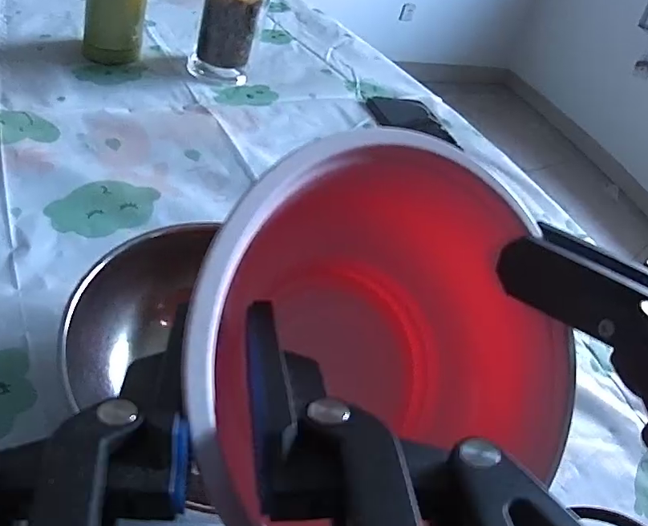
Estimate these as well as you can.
Input: Depth of the point at (595,78) from the viewer? Report lengths in m.
Output: 2.687
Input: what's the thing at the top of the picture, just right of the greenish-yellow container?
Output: It's a clear container with dark, grainy-looking contents.
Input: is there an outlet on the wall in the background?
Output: Yes, there's what looks like an outlet on the wall near the top of the picture.
Input: How far is the red bowl at pixel (392,336) from me, looking through this camera? Report lengths in m.
Output: 0.162
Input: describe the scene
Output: Black gripper fingers are around a bowl with a red inside and a pale rim, above a table with a light cloth printed with green cloud faces. A shiny metallic bowl sits behind it on the left, with two containers and a flat black object farther back. Beyond the table are a tiled floor and pale walls.
Input: What's the range from the camera to the point at pixel (119,328)? Report lengths in m.
Output: 0.186
